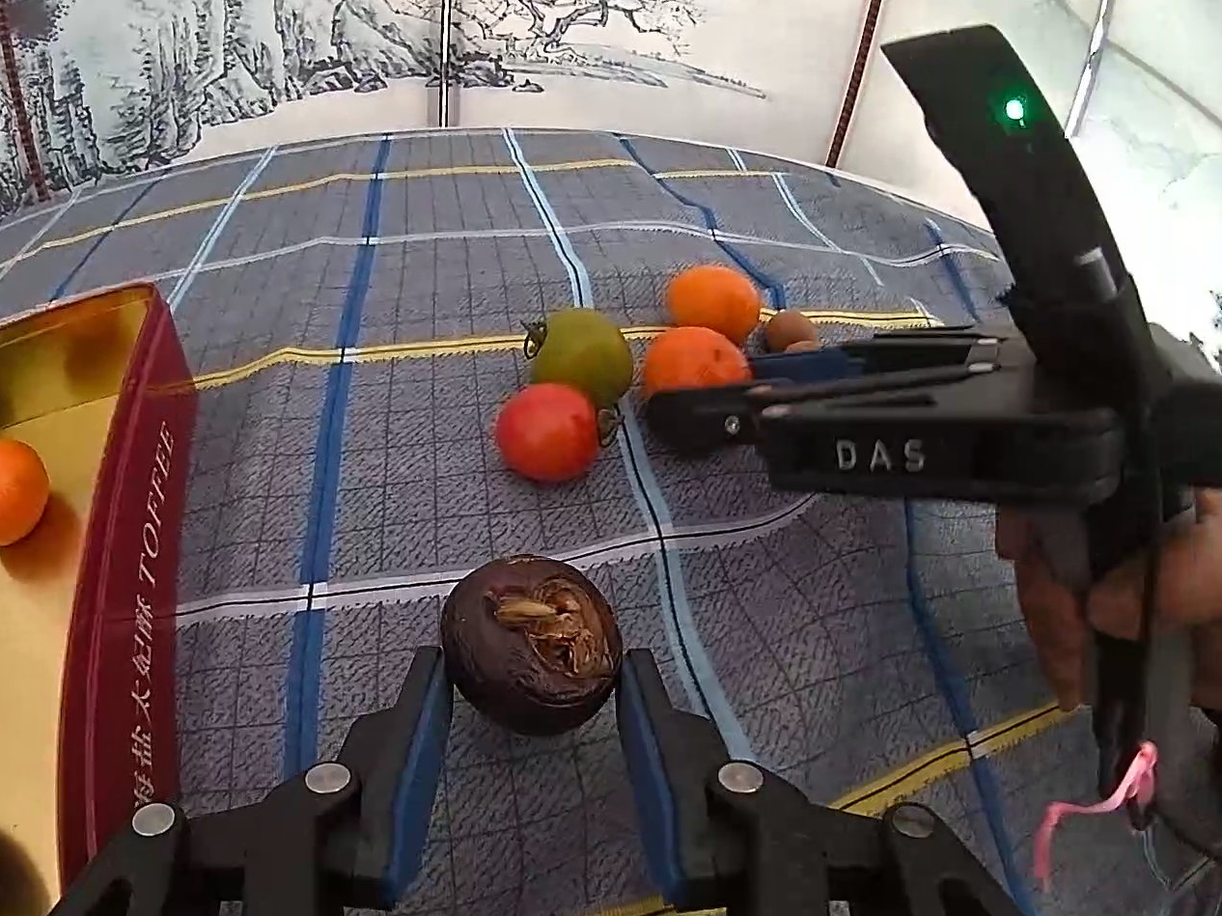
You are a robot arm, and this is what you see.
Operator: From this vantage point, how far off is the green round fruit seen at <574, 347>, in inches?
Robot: 7.5 in
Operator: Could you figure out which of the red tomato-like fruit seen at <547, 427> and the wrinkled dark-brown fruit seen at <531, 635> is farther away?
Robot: The red tomato-like fruit
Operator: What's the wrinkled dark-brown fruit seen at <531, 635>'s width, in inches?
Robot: 1.4 in
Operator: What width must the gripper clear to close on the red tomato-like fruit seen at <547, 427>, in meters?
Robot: 0.031 m
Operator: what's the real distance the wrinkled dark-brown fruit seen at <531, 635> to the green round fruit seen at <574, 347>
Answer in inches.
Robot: 4.5 in
